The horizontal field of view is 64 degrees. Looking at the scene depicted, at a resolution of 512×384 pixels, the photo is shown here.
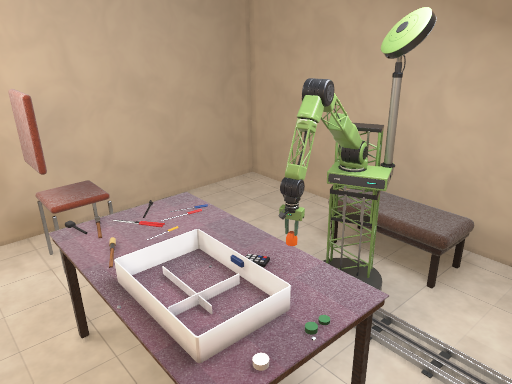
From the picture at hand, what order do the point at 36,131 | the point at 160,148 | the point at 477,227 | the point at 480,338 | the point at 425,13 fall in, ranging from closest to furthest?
1. the point at 425,13
2. the point at 480,338
3. the point at 36,131
4. the point at 477,227
5. the point at 160,148

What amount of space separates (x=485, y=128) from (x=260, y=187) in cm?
265.4

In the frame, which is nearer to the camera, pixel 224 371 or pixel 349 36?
pixel 224 371

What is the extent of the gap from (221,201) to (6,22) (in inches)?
104.75

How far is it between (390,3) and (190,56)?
7.187 ft

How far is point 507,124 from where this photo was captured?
3.19 meters

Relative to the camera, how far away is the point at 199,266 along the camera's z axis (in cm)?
212.2

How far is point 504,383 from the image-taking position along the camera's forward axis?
2.31 meters

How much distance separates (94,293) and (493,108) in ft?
11.26

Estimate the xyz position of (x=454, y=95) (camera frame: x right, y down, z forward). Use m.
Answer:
(1.654, -0.804, 3.442)

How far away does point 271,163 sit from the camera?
17.877 ft

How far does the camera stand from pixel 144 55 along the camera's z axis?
4.33 meters

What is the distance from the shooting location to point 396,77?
7.722ft

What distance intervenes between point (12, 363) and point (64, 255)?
29.72 inches

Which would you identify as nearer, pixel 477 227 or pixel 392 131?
pixel 392 131

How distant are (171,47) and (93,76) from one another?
0.92 meters

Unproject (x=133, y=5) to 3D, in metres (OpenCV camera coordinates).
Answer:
(-1.220, -1.857, 4.113)

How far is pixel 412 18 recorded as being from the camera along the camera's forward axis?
2253 mm

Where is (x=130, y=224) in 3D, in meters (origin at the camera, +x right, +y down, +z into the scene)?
(-0.786, 0.204, 2.588)

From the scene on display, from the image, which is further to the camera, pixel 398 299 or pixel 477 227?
pixel 477 227

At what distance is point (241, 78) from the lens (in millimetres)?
5233

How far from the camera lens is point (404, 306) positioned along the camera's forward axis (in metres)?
2.99

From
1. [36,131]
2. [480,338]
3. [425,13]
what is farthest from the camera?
[36,131]
